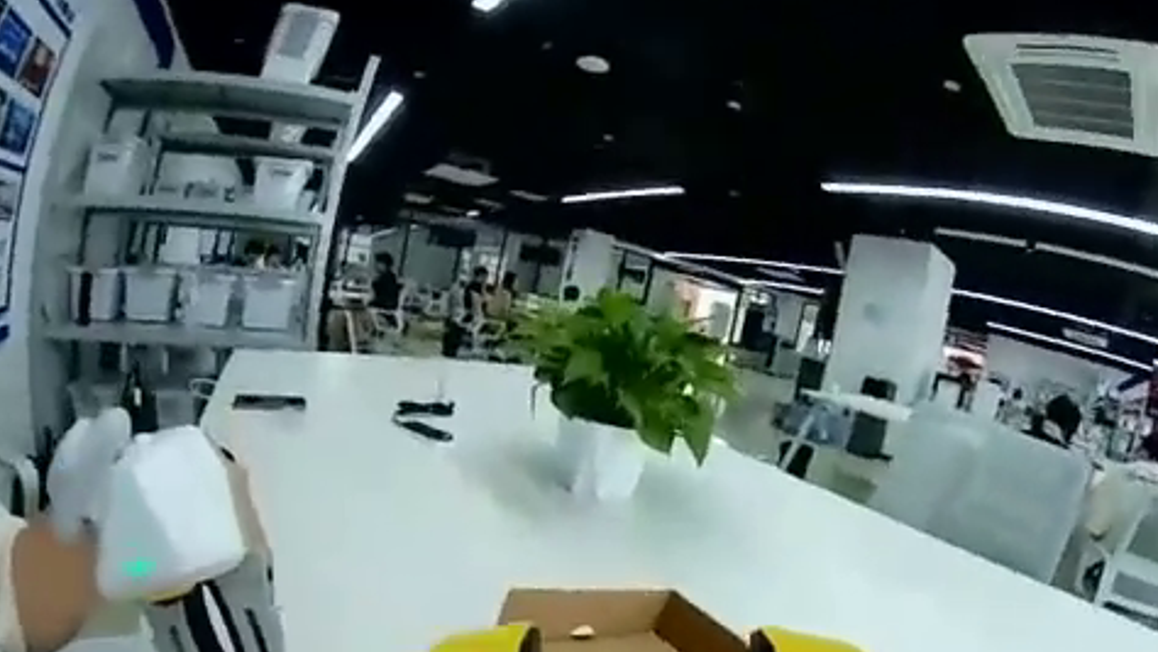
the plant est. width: 17.8 centimetres
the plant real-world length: 33.8 centimetres
